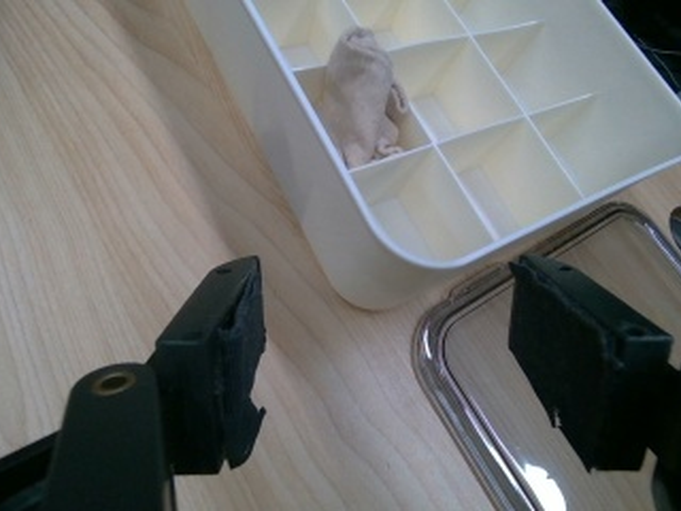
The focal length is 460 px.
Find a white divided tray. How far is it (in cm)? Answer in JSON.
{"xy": [547, 120], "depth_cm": 26.6}
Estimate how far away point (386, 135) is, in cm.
21.8
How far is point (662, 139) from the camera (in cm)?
24.4
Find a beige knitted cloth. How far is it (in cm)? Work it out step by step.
Pixel: (362, 107)
Endpoints: (336, 44), (384, 156)
Size in pixels = sqrt((384 - 336)^2 + (156 - 44)^2) = 122 px
Physical size ≈ 5.4 cm
Depth = focal length * physical size / size in pixels = 460 * 5.4 / 122 = 20.4 cm
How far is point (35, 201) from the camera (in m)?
0.21
